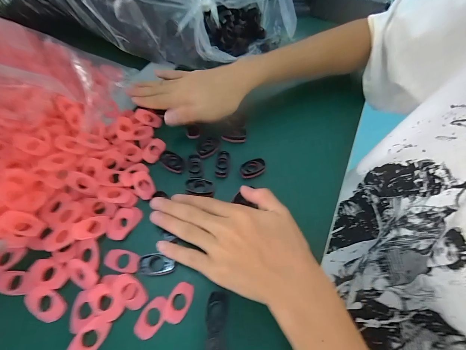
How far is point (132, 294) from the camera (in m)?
0.198
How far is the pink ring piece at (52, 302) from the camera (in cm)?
19.1
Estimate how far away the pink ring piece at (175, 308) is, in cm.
19.9
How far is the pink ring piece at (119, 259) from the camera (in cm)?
21.5
